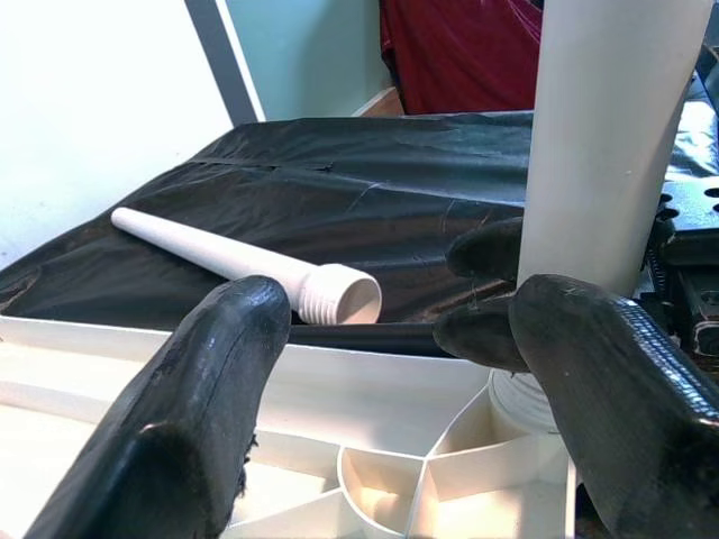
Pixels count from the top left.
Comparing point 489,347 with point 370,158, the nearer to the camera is point 489,347.
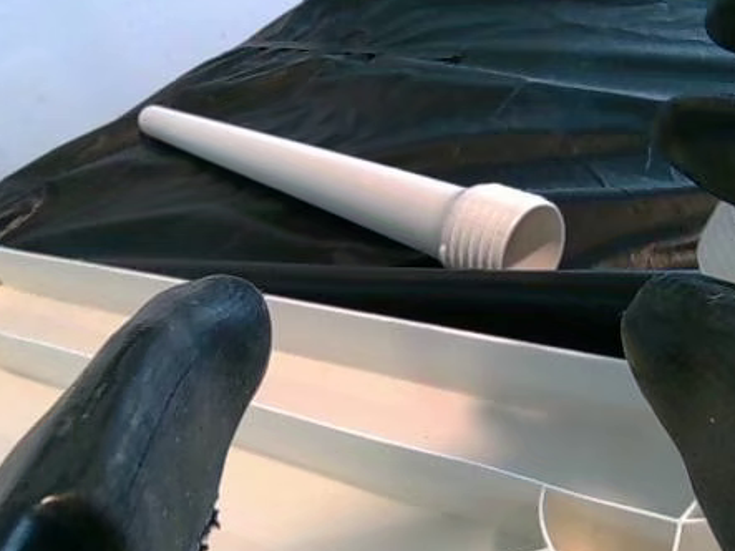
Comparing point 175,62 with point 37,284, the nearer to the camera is point 37,284.
